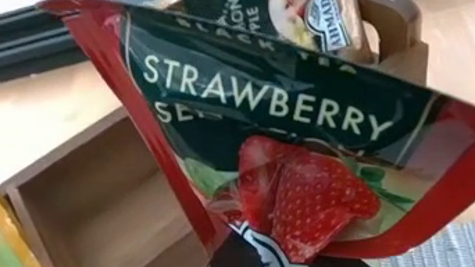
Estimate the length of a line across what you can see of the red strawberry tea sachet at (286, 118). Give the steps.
True size ≈ 3.9 cm
Opposite edges: (249, 241), (308, 49)
Size in pixels = √((308 - 249)² + (241 - 49)²) = 201 px
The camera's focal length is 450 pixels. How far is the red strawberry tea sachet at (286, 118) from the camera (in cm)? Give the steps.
Distance from the camera = focal length · true size / size in pixels = 450 · 3.9 / 201 = 8.7 cm
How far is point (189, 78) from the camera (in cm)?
8.4
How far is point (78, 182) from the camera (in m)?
0.21
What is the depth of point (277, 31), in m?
0.16
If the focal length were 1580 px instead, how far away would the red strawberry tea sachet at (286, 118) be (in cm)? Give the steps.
Distance from the camera = focal length · true size / size in pixels = 1580 · 3.9 / 201 = 30.7 cm
